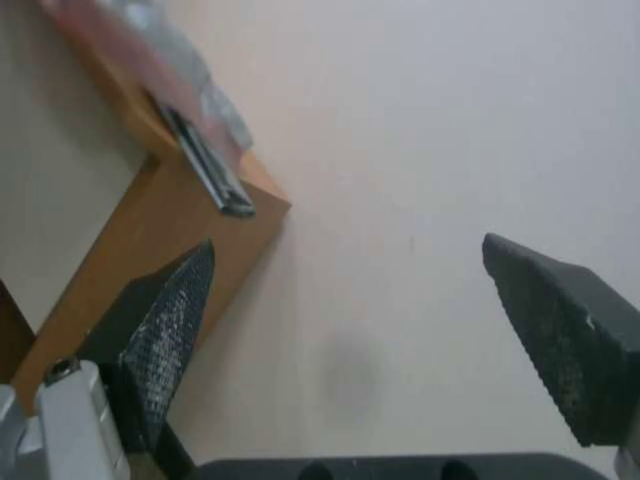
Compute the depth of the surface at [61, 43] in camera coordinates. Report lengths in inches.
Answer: 10.0 inches
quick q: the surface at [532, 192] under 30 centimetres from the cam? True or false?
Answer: false
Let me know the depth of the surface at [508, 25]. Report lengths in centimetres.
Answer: 46.7 centimetres
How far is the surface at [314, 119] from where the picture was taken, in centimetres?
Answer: 54.5 centimetres
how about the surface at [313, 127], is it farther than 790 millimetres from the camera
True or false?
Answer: false
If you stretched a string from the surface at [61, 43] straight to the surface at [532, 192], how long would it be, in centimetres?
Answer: 55.2 centimetres
